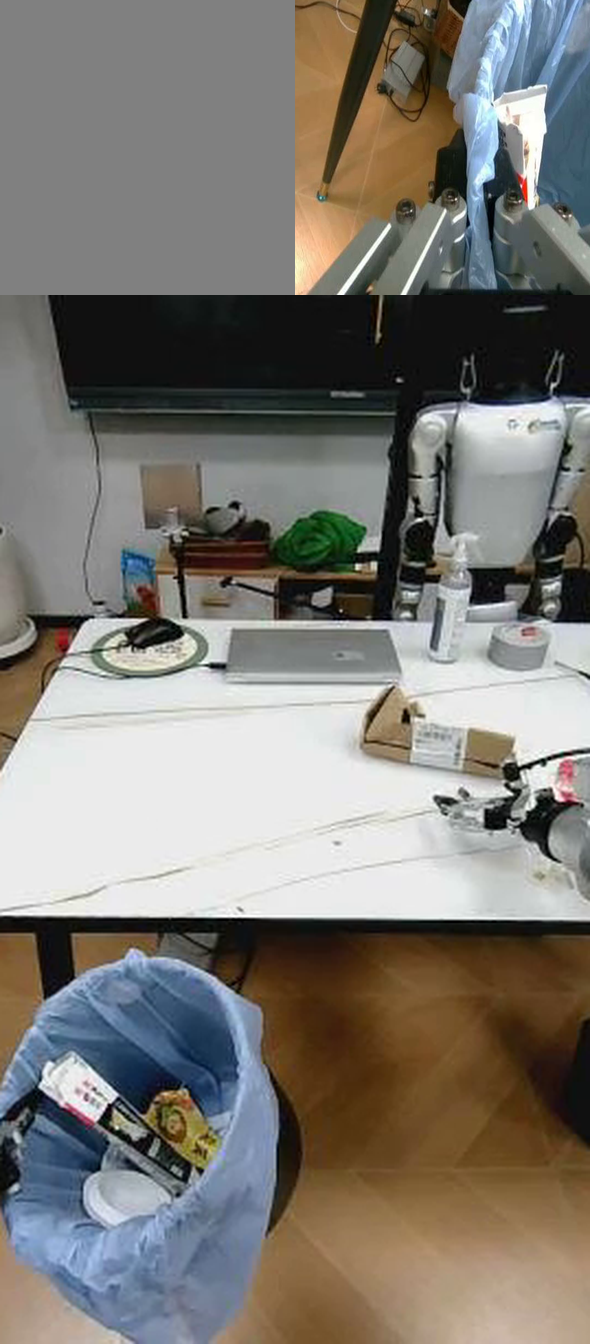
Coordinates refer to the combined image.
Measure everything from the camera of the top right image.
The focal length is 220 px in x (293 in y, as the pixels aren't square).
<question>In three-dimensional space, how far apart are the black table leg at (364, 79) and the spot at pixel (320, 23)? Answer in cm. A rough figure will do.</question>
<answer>78cm</answer>
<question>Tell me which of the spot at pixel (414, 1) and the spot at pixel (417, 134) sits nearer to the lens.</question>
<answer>The spot at pixel (417, 134)</answer>
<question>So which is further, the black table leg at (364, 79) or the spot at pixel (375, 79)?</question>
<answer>The spot at pixel (375, 79)</answer>
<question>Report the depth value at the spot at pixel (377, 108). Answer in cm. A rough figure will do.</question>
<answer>101cm</answer>
